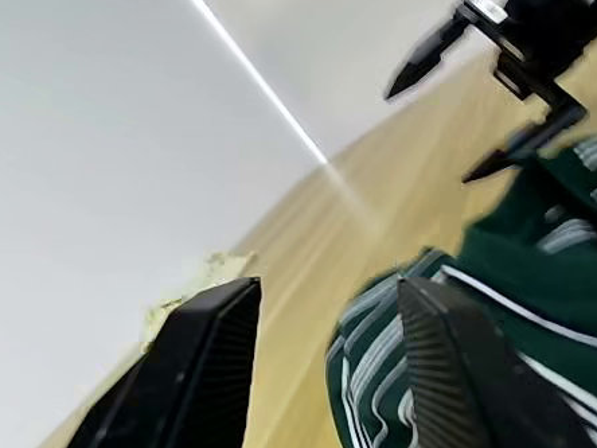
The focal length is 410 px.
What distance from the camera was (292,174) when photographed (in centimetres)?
100.8

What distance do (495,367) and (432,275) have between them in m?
0.20

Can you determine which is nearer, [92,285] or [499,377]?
[499,377]

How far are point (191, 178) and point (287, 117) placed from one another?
1.038 feet

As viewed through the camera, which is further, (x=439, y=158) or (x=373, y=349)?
(x=439, y=158)

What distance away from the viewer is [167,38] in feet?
2.93

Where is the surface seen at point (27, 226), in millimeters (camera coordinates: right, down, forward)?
(-420, 5, 653)

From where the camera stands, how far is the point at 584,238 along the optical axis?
214mm

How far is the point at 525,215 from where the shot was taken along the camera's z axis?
249 millimetres

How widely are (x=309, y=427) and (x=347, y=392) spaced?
5.5 cm

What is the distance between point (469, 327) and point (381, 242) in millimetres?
363

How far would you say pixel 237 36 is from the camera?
0.98 m

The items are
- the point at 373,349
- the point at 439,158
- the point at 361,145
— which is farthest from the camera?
the point at 361,145

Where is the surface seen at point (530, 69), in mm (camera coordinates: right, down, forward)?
(168, -112, 293)

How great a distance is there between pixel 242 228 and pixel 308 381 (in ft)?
1.99

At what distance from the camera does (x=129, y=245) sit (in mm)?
747

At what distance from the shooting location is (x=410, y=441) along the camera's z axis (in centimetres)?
18.4

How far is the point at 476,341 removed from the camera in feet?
0.21

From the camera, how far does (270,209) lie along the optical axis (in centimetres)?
95.0

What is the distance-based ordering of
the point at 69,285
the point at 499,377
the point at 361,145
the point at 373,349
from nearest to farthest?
the point at 499,377 → the point at 373,349 → the point at 69,285 → the point at 361,145

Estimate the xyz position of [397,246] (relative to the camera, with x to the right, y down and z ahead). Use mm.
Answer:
(96, 22, 390)

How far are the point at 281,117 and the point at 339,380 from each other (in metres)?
0.86

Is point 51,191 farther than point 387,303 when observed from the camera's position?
Yes
